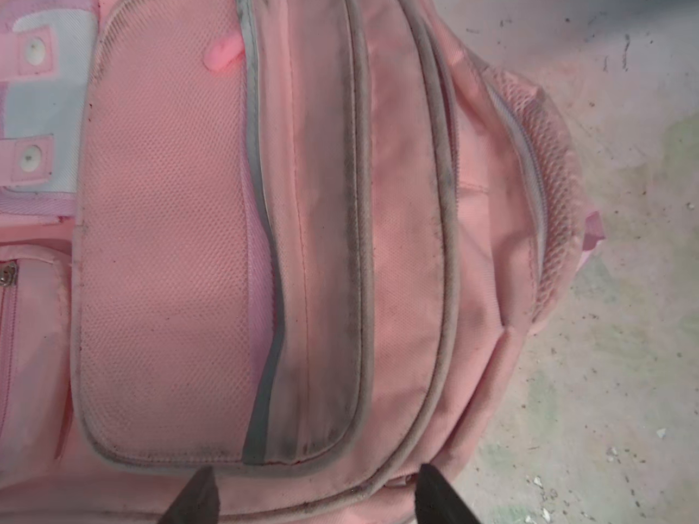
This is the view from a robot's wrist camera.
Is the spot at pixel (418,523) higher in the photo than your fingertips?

no

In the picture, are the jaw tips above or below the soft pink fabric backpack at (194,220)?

below

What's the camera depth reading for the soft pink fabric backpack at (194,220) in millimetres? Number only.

163

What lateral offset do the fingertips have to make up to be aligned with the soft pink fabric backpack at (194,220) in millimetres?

left by 51

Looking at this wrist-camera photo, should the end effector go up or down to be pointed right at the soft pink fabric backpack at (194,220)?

up

